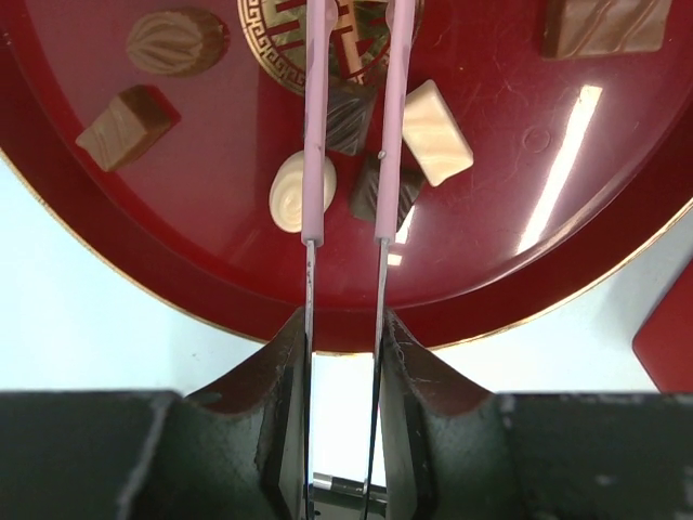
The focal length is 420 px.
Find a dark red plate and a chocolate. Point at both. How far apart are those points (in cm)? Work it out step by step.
Dark red plate: at (571, 138), depth ≈ 16.9 cm
Chocolate: at (133, 121), depth ≈ 17.3 cm
Difference in the image plane ≈ 17.8 cm
Depth difference = 17.3 − 16.9 = 0.4 cm
Distance = √(difference in the image plane² + depth difference²) = √(17.8² + 0.4²) = 17.8 cm
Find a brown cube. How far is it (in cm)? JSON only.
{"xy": [364, 195], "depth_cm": 17.6}
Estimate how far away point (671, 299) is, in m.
0.194
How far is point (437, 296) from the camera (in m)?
0.211
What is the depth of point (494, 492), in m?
0.036
